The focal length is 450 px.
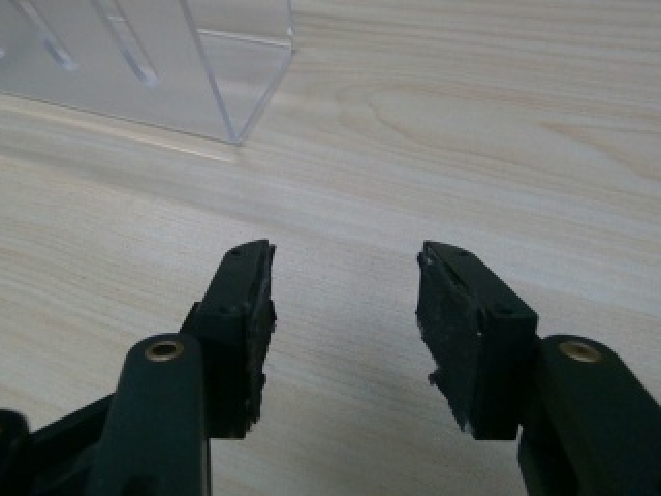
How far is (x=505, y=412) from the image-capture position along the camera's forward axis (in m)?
0.076

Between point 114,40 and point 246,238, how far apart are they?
84 mm

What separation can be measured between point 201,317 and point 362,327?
0.268 ft

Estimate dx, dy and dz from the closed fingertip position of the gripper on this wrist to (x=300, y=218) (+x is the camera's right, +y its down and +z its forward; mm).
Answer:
(-14, -18, 54)

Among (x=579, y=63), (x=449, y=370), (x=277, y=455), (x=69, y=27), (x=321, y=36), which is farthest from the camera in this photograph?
(x=321, y=36)

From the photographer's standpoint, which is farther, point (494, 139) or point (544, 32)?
point (544, 32)

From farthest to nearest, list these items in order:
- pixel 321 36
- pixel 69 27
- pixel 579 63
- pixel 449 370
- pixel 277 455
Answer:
pixel 321 36
pixel 579 63
pixel 69 27
pixel 277 455
pixel 449 370

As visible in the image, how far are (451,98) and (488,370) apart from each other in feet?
0.482

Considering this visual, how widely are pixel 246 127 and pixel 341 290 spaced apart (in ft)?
0.285

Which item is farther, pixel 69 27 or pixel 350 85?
pixel 350 85

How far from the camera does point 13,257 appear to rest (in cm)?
16.7

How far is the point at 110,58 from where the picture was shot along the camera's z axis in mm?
164

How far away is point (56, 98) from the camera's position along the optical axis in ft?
0.661

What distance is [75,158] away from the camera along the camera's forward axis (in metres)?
0.190

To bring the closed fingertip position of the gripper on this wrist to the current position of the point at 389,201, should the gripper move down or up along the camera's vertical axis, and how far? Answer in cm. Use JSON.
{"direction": "up", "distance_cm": 2.4}

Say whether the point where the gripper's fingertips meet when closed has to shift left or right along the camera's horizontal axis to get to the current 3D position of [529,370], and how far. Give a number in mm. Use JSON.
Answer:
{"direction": "right", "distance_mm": 29}

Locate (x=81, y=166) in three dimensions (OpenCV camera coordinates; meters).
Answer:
(-0.107, -0.035, 0.187)

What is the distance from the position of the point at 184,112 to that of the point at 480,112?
0.121 m

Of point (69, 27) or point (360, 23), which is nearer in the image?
point (69, 27)

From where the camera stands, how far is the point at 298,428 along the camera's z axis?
131mm

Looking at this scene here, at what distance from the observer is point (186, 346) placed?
0.067 m

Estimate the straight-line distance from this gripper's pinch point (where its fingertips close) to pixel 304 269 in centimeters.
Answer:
4.5

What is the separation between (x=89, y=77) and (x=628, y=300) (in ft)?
0.698

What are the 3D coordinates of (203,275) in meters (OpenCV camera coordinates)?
(-0.045, 0.010, 0.157)

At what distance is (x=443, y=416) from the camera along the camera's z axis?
0.130 m

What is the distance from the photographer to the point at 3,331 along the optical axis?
151mm

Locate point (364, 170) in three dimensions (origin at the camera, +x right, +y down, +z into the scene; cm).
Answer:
(1.3, -3.0, 17.6)
